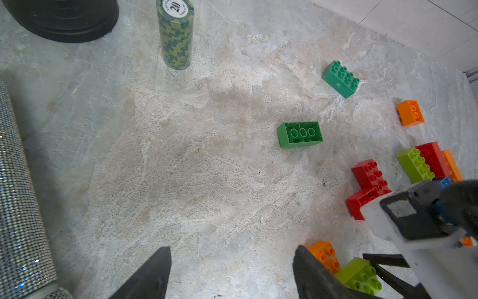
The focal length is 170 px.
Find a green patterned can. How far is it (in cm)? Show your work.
Location: (175, 10)
Opposite edges: (160, 35), (192, 35)
Span in pixels = 192 - 160 = 32 px
Actual span ≈ 3.6 cm
Distance from the camera = focal length × actual span / span in pixels = 170 × 3.6 / 32 = 19.1 cm
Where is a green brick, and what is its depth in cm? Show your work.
Location: (297, 134)
Opposite edges: (298, 122), (301, 146)
Span in pixels = √((301 - 298)² + (146 - 122)²) = 24 px
Actual span ≈ 3.6 cm
Distance from the camera = focal length × actual span / span in pixels = 170 × 3.6 / 24 = 25.5 cm
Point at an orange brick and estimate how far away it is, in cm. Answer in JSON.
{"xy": [322, 250], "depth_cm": 21.5}
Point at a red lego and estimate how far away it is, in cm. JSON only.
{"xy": [367, 173], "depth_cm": 26.4}
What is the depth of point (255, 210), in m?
0.217
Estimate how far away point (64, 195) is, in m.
0.165
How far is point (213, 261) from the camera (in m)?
0.188
